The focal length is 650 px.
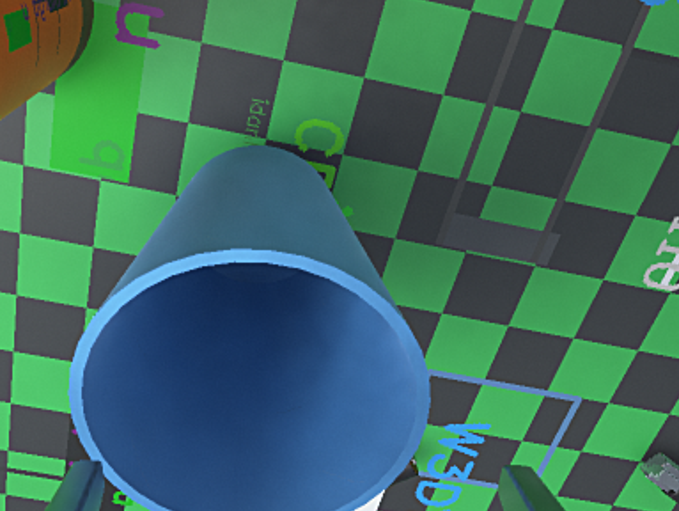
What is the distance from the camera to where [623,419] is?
31.1cm

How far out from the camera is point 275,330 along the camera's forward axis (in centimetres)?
23.3

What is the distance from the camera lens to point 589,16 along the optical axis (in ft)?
0.741

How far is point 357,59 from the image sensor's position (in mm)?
224

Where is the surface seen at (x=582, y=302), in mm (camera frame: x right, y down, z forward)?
(98, 19, 279)

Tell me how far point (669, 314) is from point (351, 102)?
0.530 feet

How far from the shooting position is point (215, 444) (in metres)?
0.188

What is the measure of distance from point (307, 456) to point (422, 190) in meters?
0.111

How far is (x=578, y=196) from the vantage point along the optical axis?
0.257 meters

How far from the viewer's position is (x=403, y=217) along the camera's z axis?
0.254 meters

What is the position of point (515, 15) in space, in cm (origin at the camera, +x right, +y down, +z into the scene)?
(5.8, -8.0, 22.3)

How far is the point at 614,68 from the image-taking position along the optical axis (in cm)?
23.5
